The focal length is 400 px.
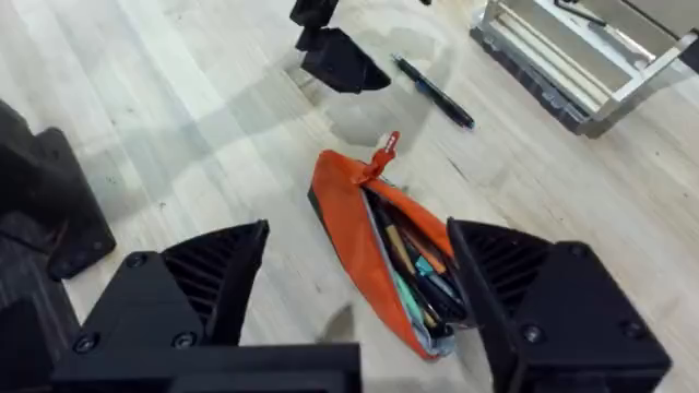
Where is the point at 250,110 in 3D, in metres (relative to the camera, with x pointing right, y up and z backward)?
(-0.135, 0.104, -0.521)

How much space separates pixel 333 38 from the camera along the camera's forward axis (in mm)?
363

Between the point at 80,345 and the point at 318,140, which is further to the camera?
the point at 318,140

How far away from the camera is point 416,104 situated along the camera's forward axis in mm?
505

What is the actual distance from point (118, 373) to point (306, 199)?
1.241ft

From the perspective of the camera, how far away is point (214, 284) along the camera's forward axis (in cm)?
13.5

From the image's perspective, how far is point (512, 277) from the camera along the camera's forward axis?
129 mm

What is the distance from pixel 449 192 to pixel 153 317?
38.7 cm

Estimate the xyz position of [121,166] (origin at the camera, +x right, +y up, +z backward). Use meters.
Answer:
(-0.296, 0.031, -0.508)

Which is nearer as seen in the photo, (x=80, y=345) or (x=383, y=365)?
(x=80, y=345)

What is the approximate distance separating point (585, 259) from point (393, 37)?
1.556 feet

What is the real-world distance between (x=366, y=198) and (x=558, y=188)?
23.5 cm

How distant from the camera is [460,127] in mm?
490

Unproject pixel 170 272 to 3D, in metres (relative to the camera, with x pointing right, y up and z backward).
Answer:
(-0.061, -0.027, -0.133)

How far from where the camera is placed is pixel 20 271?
0.513m

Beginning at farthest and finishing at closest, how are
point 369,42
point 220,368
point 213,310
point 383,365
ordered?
point 369,42, point 383,365, point 213,310, point 220,368

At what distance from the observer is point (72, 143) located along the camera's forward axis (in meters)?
0.526

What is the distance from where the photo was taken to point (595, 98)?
43.2 centimetres

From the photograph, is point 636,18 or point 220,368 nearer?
point 220,368

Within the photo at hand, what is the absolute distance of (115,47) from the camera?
0.577 metres

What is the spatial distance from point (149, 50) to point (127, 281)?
0.544 metres

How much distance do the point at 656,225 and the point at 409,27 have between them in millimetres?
381

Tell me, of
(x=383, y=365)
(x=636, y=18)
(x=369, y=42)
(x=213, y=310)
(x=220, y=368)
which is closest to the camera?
(x=220, y=368)
